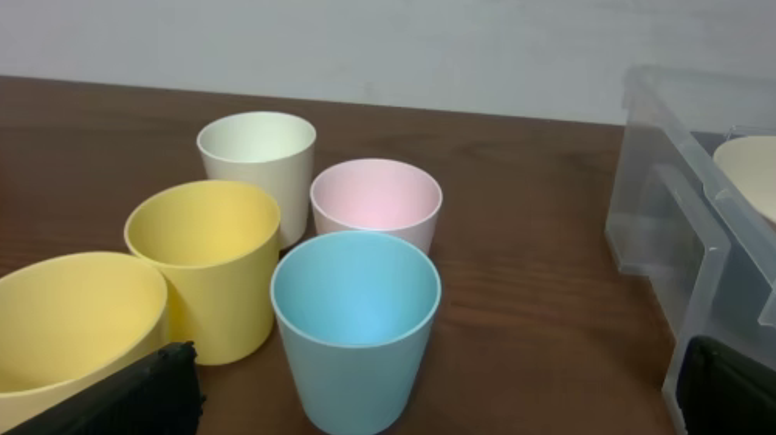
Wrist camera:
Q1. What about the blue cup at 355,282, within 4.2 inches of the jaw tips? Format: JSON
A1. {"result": false}

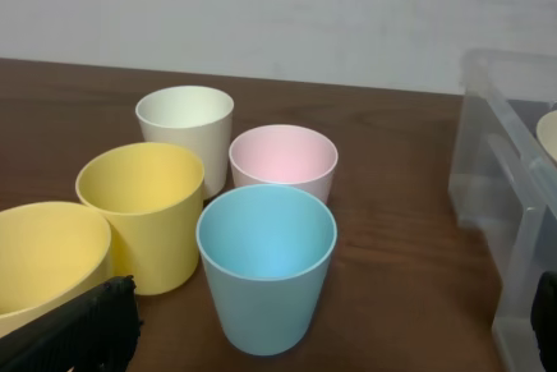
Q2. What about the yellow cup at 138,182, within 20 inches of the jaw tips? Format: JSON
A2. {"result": true}

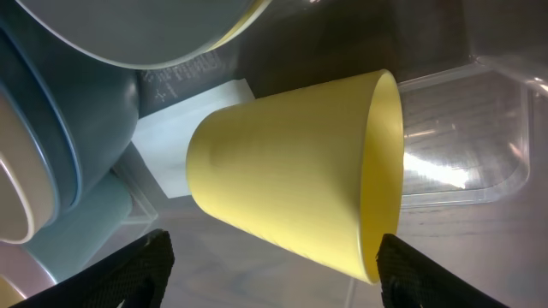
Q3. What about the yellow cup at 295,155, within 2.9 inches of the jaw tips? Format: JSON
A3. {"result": true}

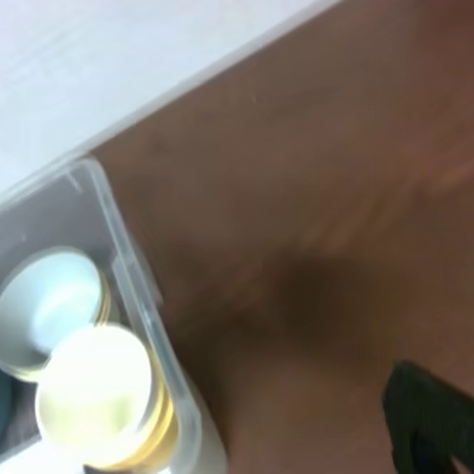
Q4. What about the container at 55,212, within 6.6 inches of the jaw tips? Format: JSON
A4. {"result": false}

